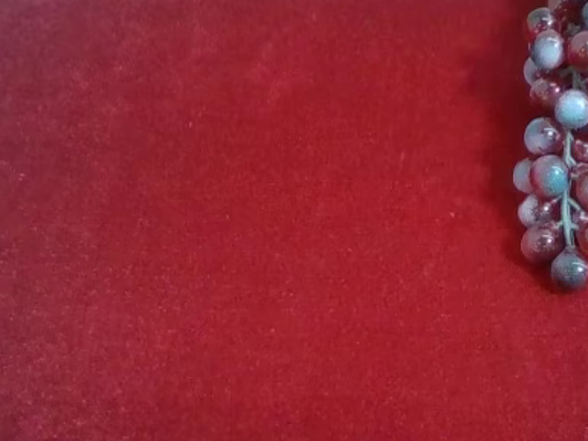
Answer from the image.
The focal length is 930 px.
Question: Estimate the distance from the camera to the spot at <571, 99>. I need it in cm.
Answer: 42.5 centimetres.

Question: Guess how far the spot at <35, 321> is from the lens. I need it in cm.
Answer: 42.4 centimetres.

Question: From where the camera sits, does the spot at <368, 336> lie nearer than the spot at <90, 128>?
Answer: Yes.

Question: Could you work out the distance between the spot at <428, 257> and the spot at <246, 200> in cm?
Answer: 9.3 centimetres.

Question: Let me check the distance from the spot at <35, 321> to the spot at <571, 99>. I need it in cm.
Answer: 26.2 centimetres.

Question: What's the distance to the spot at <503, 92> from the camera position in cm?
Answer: 48.7 centimetres.

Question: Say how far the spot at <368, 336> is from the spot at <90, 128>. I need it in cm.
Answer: 18.9 centimetres.

